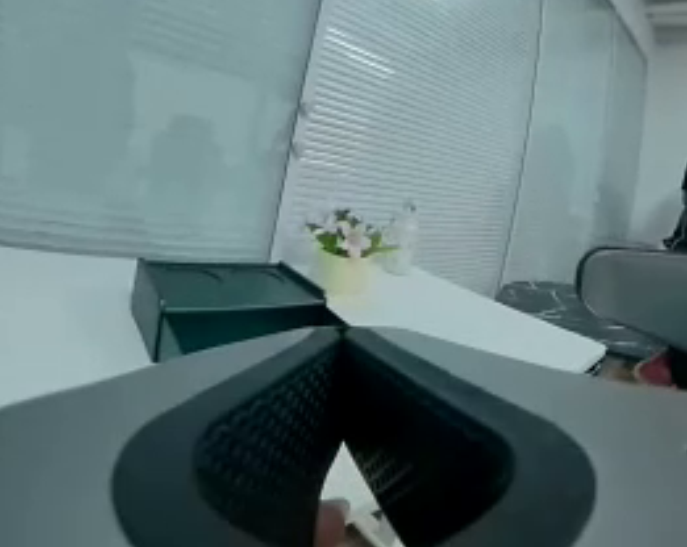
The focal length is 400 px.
(1) Does the gap between the lens and the box at pixel <230, 309> exceed 79 cm? Yes or no?
Solution: No
(2) Does the gap between the lens and point <111, 77> exceed 36 cm? Yes or no?
Solution: Yes
(3) Does the gap between the lens and point <535, 35> exceed 60 cm? Yes or no?
Solution: Yes
(4) Does the gap between the lens and point <469, 227> exceed 59 cm? Yes or no?
Solution: Yes
(5) Does the gap between the lens and point <235, 303> exceed 30 cm? Yes or no?
Solution: Yes
(6) Does the gap between the lens and point <519, 14> exceed 77 cm? Yes or no?
Solution: Yes
(7) Now find how far the box at pixel <230, 309> is from point <267, 256>. Answer in cm. Round it. Reply in plain English.
Solution: Between point <267, 256> and the box at pixel <230, 309>, the distance is 44 cm.
